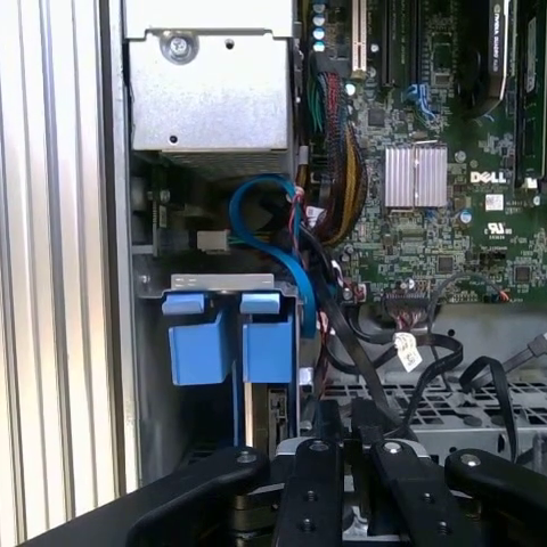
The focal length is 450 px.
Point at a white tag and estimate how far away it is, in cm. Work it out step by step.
Location: (405, 342)
Edges: (402, 333), (413, 369)
Apparent size = √((413 - 402)² + (369 - 333)²) = 38 px
True size ≈ 2.1 cm
Distance from the camera = focal length × true size / apparent size = 450 × 2.1 / 38 = 24.9 cm
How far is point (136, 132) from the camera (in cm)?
17.7
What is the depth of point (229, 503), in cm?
10.3
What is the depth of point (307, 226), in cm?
25.8
